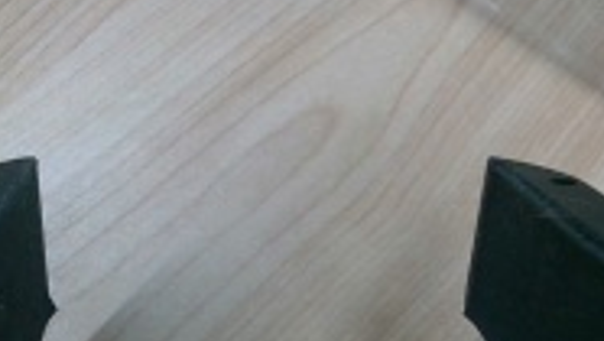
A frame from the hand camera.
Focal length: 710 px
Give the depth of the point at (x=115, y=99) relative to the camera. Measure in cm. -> ~13.6 cm
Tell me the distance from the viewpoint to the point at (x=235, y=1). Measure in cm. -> ~15.2 cm
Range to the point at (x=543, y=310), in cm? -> ~8.9 cm
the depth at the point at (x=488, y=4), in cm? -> ~15.8 cm
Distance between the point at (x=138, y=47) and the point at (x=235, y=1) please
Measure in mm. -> ~23 mm
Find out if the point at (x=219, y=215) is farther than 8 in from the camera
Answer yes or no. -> no
